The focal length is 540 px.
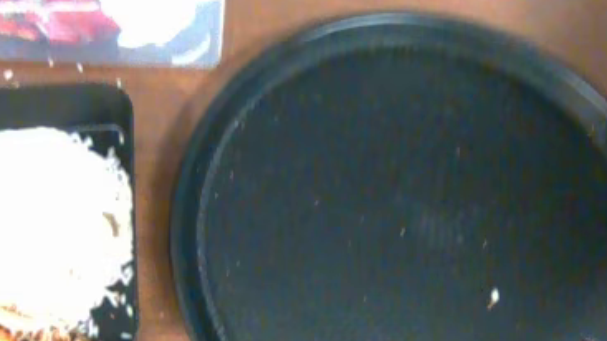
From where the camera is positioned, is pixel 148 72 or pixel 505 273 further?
pixel 148 72

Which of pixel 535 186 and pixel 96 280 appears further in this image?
pixel 535 186

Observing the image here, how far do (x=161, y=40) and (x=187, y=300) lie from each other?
7.27 inches

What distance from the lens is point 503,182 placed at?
1.306ft

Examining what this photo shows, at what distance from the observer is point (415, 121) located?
1.364 feet

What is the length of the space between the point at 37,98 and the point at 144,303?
0.158 meters

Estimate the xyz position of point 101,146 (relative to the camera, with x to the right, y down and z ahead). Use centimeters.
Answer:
(-14.2, -1.7, 38.2)

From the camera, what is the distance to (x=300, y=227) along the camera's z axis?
367mm

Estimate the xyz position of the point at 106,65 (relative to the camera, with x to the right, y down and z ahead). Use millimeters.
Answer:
(-150, -80, 415)

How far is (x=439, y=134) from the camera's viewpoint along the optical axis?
412 mm

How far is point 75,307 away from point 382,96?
0.264 metres

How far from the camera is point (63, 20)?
1.184ft

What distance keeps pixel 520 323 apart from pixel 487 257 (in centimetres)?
4.8

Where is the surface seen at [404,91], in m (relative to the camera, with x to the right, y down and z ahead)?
(0.080, -0.062, 0.427)

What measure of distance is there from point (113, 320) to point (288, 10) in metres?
0.282

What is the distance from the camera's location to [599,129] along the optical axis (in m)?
0.422

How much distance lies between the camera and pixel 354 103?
1.369 ft

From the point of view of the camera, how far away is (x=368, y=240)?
36.7cm

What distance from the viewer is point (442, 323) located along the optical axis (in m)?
0.345

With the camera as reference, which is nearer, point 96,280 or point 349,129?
point 96,280

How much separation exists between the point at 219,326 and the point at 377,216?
131 millimetres
